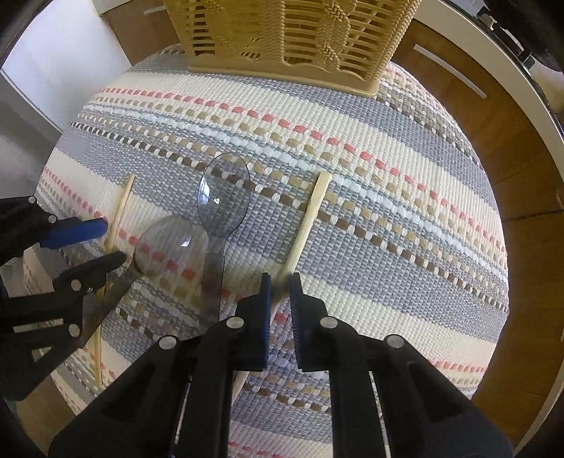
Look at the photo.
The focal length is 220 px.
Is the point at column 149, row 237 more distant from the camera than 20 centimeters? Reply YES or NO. NO
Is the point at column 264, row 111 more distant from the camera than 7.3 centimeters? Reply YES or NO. YES
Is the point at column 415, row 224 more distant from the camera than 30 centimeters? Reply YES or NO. NO
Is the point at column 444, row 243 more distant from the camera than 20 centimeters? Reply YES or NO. NO
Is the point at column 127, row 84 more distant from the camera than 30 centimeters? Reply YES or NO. NO
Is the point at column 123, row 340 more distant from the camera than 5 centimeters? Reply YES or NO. YES
